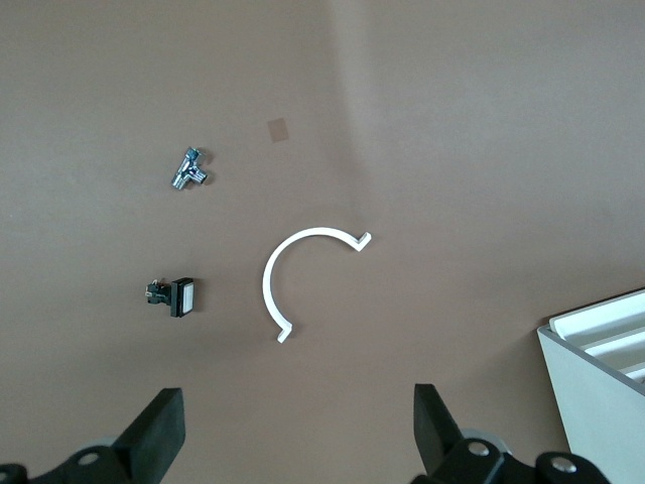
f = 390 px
Tell me how far into the scene the white curved strip at pixel [283, 250] sits, measured from the camera. In cm, please. A rough figure will do. Write numbers in words.
Answer:
fifty-six centimetres
which way to nudge the arm for the white curved strip at pixel [283, 250], left or right
Answer:
left
